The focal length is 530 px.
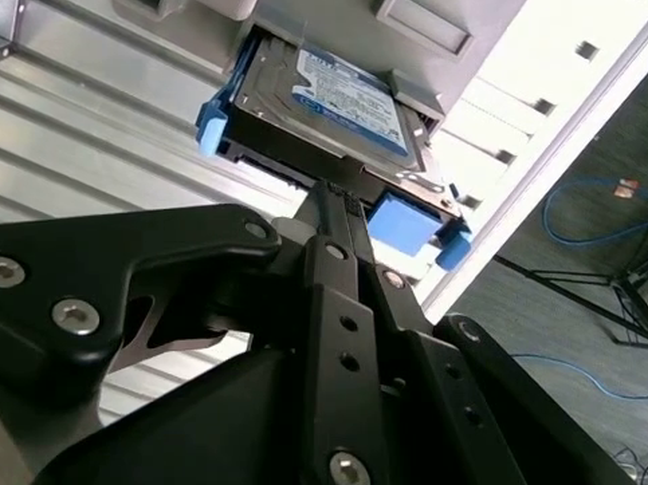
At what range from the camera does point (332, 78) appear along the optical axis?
0.278 metres

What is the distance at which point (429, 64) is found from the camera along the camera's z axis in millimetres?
329

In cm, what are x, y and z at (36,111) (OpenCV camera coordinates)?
(-19.7, -9.0, 35.2)

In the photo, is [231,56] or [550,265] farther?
[550,265]

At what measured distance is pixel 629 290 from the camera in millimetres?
1283

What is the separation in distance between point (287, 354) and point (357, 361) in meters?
0.013

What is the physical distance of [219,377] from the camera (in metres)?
0.079

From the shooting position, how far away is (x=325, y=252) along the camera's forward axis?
0.393 ft

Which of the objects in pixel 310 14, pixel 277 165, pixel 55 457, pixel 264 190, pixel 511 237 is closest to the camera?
pixel 55 457

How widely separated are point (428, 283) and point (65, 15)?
31.8 centimetres

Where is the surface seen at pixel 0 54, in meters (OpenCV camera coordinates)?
(-0.197, -0.115, 0.310)

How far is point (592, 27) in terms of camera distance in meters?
0.327

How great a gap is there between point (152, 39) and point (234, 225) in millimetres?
267

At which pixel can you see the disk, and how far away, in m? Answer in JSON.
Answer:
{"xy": [326, 105], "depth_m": 0.238}

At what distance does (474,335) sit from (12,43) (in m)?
0.342

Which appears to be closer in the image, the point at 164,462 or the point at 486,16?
the point at 164,462

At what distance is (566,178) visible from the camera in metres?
1.309

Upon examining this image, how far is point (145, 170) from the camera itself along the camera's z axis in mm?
377
